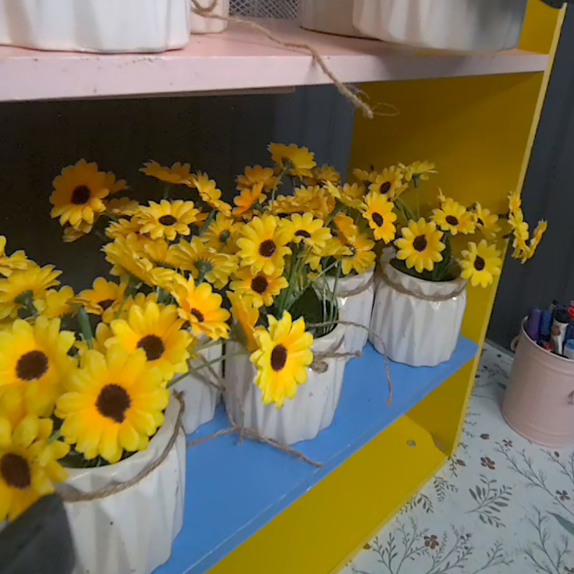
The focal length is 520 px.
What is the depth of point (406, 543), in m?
0.487
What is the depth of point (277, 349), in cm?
24.5
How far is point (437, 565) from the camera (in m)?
0.472
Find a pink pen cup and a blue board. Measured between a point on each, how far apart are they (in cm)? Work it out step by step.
Pink pen cup: pixel (551, 382), depth ≈ 59.4 cm
Blue board: pixel (249, 480), depth ≈ 35.4 cm
Gap across the image ≈ 30.8 cm
Depth gap = 59.4 - 35.4 = 24.0 cm
Straight-line distance = √(gap across the image² + depth gap²) = √(30.8² + 24.0²) = 39.0 cm
